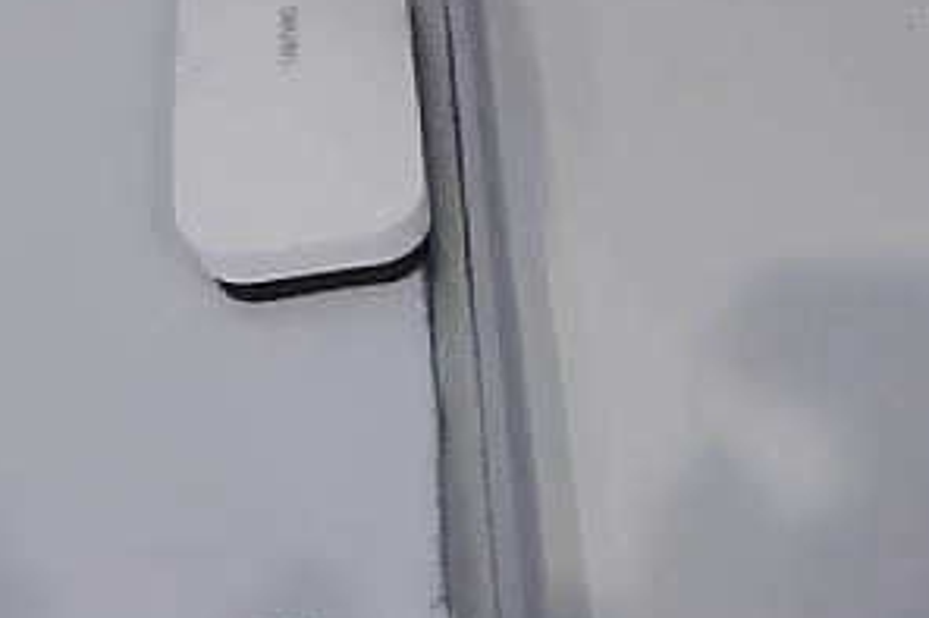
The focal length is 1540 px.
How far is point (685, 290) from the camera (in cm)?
39.3
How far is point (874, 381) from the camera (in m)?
0.373
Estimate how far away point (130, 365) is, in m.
0.380
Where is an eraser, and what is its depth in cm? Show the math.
Pixel: (296, 98)
Endpoints: (173, 108), (417, 85)
Span in the image = √((417 - 173)² + (108 - 85)²) = 245 px
Real span ≈ 6.2 cm
Depth = focal length × real span / span in the image = 1540 × 6.2 / 245 = 39.0 cm
